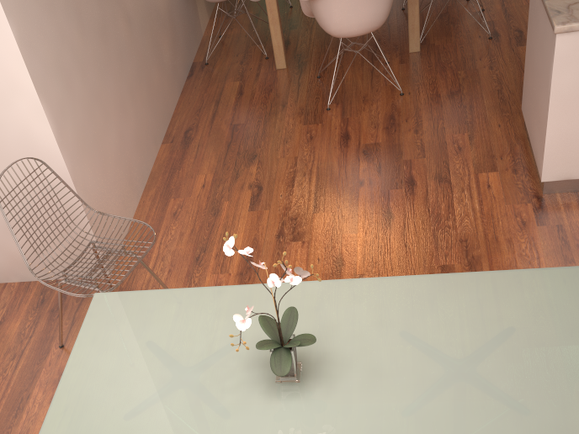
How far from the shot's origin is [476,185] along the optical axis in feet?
13.6

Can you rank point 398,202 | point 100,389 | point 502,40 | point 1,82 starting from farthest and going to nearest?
1. point 502,40
2. point 398,202
3. point 1,82
4. point 100,389

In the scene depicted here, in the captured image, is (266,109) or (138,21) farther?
(266,109)

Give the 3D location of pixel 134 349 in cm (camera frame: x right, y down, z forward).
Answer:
(-57, 49, 268)

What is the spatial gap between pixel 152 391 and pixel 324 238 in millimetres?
1688

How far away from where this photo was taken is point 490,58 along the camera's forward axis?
5.28m

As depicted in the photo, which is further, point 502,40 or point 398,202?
point 502,40

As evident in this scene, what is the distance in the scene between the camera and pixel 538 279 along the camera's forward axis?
8.80 ft

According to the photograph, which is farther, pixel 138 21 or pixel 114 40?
pixel 138 21

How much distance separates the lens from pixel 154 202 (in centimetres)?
451

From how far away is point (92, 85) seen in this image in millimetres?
3992

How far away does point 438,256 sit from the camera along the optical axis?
3725 millimetres

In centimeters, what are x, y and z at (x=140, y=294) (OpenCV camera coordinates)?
(-60, 31, 293)

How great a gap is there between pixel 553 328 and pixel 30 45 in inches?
96.7

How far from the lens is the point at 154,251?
411 centimetres

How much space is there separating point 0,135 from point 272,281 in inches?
76.6

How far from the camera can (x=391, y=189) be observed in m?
4.24

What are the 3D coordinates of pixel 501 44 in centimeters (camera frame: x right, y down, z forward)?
(143, -115, 541)

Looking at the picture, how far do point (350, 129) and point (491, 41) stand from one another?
4.47 feet

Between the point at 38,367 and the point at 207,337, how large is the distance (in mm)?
1256

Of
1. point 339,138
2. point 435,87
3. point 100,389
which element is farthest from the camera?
point 435,87

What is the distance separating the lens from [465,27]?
5.72 meters

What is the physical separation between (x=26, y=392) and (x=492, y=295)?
2144 mm
